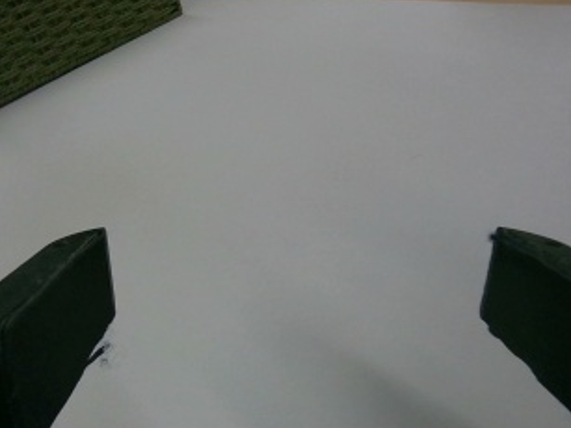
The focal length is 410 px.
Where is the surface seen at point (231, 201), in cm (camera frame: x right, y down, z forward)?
(-3.1, -0.7, 22.7)

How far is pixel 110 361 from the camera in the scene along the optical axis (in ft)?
0.540

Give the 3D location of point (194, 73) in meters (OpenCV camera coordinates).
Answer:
(-0.085, -0.131, 0.373)

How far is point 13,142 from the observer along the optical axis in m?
0.338

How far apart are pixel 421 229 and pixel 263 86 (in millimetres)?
194

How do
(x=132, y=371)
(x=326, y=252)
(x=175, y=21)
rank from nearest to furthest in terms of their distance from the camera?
(x=132, y=371) → (x=326, y=252) → (x=175, y=21)

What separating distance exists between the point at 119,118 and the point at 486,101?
10.77 inches

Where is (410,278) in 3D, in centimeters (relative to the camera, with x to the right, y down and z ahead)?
(5.1, 2.7, 17.1)

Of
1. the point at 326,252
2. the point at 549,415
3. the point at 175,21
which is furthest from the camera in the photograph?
the point at 175,21

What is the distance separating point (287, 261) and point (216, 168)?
94 mm

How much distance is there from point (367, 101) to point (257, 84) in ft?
0.322

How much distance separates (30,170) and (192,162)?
13.8cm

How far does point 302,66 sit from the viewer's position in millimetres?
339

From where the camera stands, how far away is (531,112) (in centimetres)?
23.8

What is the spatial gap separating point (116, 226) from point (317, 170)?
12.1 centimetres

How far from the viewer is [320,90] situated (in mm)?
303

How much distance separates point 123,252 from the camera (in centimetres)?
21.2

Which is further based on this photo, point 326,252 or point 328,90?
point 328,90

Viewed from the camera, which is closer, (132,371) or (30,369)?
(30,369)

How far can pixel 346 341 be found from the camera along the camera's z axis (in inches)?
6.10

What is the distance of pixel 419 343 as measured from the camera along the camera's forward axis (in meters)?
0.150

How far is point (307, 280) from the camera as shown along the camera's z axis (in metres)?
0.179

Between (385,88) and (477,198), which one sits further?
(385,88)
